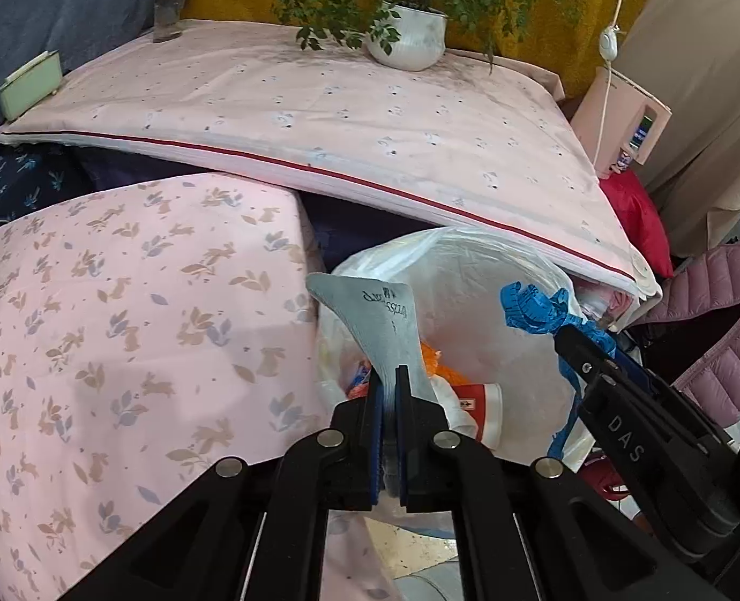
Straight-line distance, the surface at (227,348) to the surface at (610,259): 407 mm.
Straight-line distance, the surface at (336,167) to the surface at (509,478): 311 mm.
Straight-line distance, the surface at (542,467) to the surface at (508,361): 340 mm.
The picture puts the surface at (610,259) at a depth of 313 mm.
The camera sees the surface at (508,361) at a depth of 376 mm.
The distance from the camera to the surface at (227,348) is 227 mm.
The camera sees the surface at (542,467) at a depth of 64 mm.
